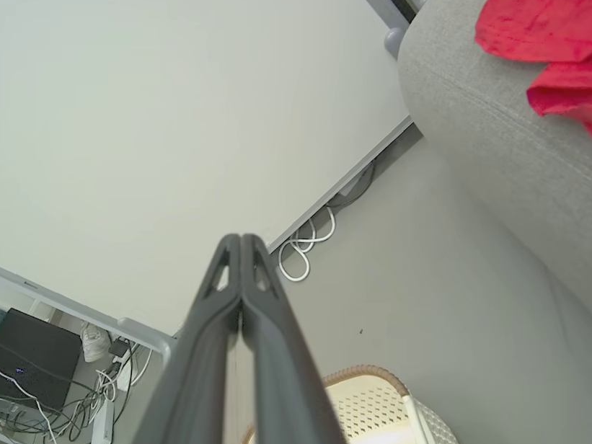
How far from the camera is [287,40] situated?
62.8 cm

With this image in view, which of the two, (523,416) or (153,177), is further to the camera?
(153,177)

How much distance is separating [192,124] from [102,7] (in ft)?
0.789

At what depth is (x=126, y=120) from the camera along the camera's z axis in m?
0.637

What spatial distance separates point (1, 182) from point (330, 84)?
0.696m

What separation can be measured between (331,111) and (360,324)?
41.7 centimetres

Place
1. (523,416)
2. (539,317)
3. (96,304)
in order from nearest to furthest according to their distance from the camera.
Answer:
1. (523,416)
2. (539,317)
3. (96,304)

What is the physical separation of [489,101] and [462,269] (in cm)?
37.8

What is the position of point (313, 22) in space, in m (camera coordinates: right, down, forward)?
(0.029, -0.348, 0.623)

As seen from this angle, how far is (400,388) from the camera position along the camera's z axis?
0.394 m

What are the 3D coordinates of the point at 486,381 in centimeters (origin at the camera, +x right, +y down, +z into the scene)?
(24.6, 20.8, 48.6)

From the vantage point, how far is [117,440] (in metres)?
1.076

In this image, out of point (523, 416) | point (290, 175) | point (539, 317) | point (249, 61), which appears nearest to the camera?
point (523, 416)

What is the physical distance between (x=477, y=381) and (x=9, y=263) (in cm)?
97.1

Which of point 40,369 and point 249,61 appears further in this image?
point 40,369

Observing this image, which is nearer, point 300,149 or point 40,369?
point 300,149

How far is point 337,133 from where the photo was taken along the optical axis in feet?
2.468

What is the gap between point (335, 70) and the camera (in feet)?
2.223

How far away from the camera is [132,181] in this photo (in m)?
0.708

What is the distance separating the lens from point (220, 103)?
26.05 inches

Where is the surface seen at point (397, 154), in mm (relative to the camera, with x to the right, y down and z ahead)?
(227, -153, 840)

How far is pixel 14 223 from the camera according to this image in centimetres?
69.9

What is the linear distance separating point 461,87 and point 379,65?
429 mm
